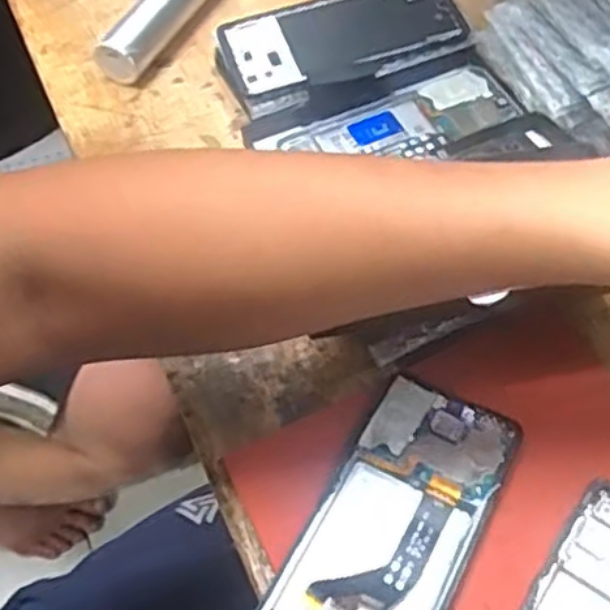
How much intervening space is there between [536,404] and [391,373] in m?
0.078

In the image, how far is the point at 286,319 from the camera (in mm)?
338

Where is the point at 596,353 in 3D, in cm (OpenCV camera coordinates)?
(16.2, 2.7, 43.8)

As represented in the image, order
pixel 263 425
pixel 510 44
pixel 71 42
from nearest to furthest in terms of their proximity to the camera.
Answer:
1. pixel 263 425
2. pixel 510 44
3. pixel 71 42

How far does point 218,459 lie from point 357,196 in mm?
178

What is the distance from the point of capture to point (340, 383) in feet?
1.444

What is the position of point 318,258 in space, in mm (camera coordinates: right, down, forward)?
(6, -18, 316)

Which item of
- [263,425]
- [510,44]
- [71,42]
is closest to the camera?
[263,425]

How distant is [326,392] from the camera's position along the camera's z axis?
438mm

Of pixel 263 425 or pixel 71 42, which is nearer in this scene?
pixel 263 425

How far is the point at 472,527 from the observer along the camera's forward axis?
38.0 cm

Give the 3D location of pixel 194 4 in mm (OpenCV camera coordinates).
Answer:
(-80, -223, 608)

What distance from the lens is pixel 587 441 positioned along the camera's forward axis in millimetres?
406

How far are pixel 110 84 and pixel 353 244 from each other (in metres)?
0.328

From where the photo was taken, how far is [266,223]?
31.2 centimetres

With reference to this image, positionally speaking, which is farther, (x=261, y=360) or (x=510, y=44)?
(x=510, y=44)

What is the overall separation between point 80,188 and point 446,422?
211mm

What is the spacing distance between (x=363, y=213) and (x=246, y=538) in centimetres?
18.0

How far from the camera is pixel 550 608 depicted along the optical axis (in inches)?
14.30

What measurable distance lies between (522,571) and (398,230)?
0.175 meters

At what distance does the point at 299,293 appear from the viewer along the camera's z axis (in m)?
0.325

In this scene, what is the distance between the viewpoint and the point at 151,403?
72.1cm
